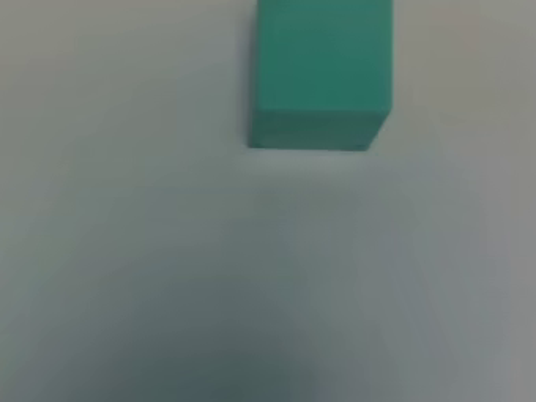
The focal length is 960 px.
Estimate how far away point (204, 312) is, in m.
0.32
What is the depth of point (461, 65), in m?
0.33
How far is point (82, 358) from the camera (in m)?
0.32
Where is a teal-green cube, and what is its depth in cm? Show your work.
Location: (325, 32)
Edge pixels: (254, 62), (392, 66)
Apparent span = sqrt((392 - 254)^2 + (66 - 62)^2) = 138 px
Actual span: about 4.2 cm
Distance from the camera = focal length * actual span / apparent span = 960 * 4.2 / 138 = 29.2 cm
